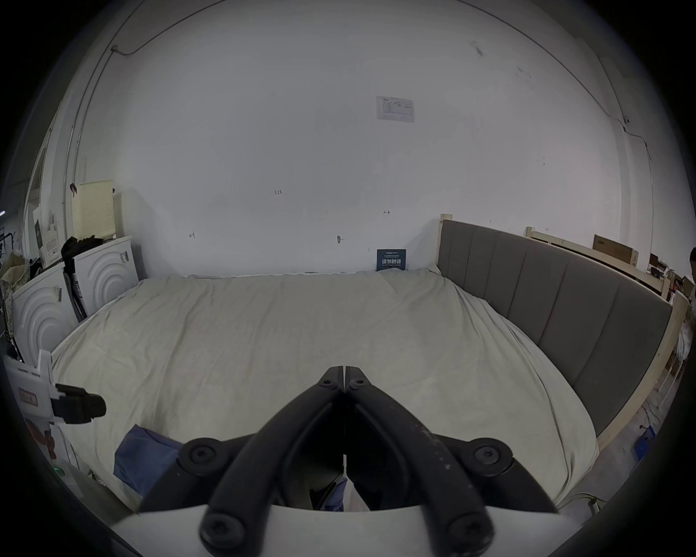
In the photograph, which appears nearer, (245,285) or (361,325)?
(361,325)

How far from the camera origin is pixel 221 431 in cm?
27.1

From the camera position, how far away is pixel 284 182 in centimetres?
103.5

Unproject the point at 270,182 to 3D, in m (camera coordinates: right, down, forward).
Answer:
(-0.439, -0.544, 1.027)

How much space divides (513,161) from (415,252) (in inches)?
41.09

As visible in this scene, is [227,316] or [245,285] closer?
[227,316]

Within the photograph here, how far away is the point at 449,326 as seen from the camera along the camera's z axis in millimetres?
574

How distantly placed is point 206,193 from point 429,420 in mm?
1484

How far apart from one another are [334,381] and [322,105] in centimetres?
130.4

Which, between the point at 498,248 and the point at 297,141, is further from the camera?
the point at 297,141

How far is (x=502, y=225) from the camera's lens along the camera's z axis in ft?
3.787

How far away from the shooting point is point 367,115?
3.011ft

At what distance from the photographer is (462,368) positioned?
417 millimetres

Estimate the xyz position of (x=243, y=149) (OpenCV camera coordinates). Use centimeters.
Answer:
(-60.6, -75.3, 94.1)

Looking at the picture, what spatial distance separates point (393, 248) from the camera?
118.9 centimetres

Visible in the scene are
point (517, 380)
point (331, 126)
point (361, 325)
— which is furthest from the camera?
point (331, 126)

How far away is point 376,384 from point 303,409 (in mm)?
392

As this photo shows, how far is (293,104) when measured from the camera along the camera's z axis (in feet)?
2.848

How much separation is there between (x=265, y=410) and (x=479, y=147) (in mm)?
1640

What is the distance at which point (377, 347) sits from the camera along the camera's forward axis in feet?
1.701

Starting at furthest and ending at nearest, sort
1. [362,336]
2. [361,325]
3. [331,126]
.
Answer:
[331,126] > [361,325] > [362,336]

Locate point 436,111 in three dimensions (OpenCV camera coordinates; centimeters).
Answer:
(53.6, -102.0, 90.3)

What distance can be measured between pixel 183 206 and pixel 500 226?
7.079ft
